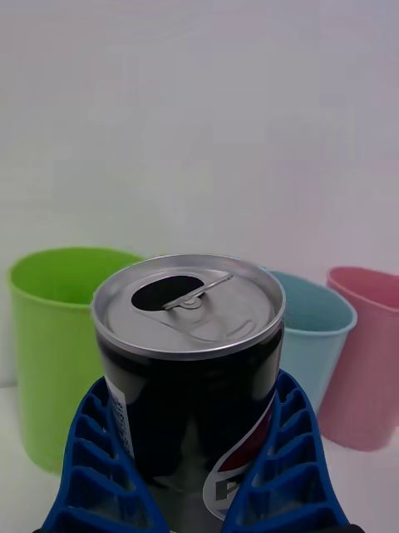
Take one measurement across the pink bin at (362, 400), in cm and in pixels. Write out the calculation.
True span ≈ 26.5 cm
Edge pixels: (359, 268), (359, 449)
Span in the image = 449 - 268 = 181 px
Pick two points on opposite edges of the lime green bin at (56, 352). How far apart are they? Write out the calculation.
True span ≈ 22.2 cm
Edge pixels: (20, 424), (81, 247)
Span in the image = √((81 - 20)² + (424 - 247)²) = 187 px
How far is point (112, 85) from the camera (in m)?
0.390
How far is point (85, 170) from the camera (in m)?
0.414
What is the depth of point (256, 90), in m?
0.452
